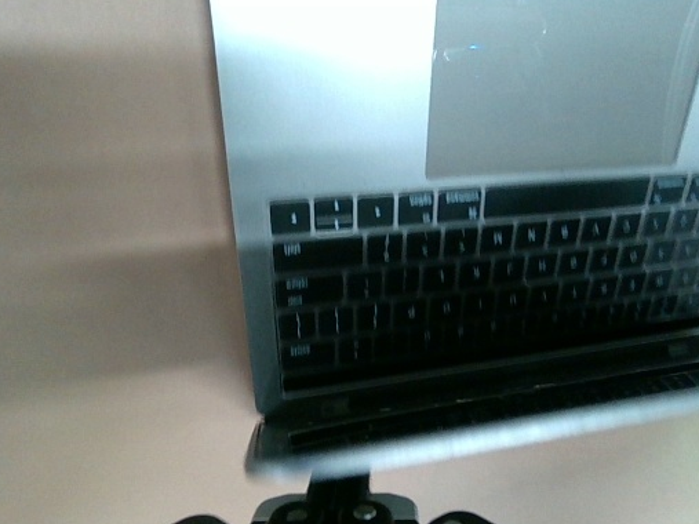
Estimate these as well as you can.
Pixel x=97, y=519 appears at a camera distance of 296 millimetres.
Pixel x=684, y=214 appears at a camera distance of 286 millimetres.
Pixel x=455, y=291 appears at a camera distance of 275 millimetres.
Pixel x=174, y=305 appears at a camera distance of 250 millimetres.
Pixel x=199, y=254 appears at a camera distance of 242 millimetres.
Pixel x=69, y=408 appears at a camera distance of 262 millimetres.
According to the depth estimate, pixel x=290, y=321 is 262 millimetres from the camera.
